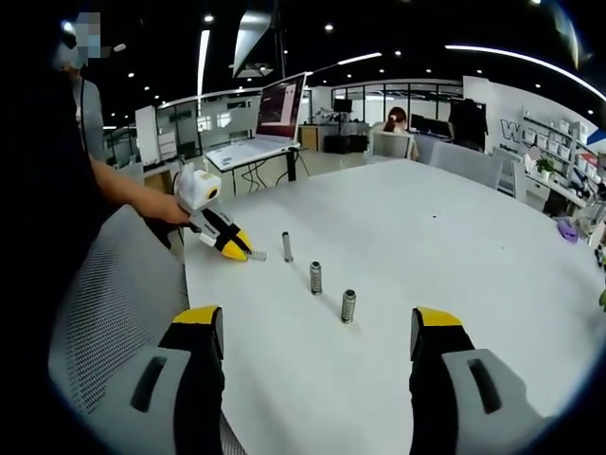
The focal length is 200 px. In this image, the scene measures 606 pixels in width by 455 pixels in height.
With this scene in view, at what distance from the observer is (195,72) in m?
3.51

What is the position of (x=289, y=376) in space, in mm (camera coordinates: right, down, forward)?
(-25, 176, 179)

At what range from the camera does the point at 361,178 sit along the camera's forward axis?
2.535ft

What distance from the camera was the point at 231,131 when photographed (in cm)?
500.1

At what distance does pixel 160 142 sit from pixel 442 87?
835.2 cm

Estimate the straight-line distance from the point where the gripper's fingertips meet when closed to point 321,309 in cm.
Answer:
15.5

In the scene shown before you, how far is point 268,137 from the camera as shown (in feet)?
2.36

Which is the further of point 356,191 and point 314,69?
point 314,69

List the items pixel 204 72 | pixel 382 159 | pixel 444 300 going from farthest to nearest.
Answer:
pixel 204 72, pixel 382 159, pixel 444 300

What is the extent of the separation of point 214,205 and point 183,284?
0.17 meters

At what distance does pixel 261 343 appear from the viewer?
219 mm

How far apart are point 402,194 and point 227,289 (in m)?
0.58

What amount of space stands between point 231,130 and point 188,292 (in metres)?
5.84

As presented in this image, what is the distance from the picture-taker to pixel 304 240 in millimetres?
421

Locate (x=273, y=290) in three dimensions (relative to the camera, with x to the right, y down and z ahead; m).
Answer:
(-0.061, 0.107, 0.302)

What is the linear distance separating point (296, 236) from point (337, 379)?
0.31 metres

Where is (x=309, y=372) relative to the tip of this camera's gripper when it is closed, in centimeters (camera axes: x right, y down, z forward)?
(-0.7, 11.0, 5.9)

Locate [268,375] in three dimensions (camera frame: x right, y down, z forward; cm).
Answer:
(-5.0, 17.8, 17.9)

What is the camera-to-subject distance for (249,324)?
244 mm

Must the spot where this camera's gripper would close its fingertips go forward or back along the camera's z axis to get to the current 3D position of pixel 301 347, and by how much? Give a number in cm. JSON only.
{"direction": "forward", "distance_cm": 8.9}

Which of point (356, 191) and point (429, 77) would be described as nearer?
point (356, 191)

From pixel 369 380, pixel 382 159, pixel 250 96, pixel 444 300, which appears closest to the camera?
pixel 369 380

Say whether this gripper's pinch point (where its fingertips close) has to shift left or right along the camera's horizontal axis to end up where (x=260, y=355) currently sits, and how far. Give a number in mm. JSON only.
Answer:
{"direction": "left", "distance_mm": 66}

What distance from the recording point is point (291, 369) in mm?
188

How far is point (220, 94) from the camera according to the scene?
4.48m

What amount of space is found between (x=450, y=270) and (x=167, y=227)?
1866 mm

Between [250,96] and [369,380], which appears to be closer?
[369,380]
